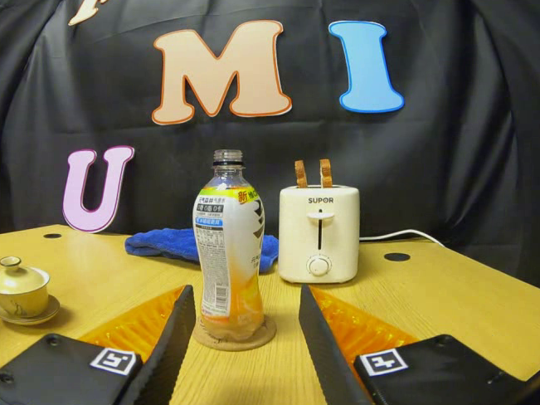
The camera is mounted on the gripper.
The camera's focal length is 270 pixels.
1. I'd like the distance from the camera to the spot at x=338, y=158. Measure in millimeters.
605
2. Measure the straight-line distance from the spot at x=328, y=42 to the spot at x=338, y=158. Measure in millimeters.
357
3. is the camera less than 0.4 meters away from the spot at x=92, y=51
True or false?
False.
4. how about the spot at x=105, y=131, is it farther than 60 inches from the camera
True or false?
False.
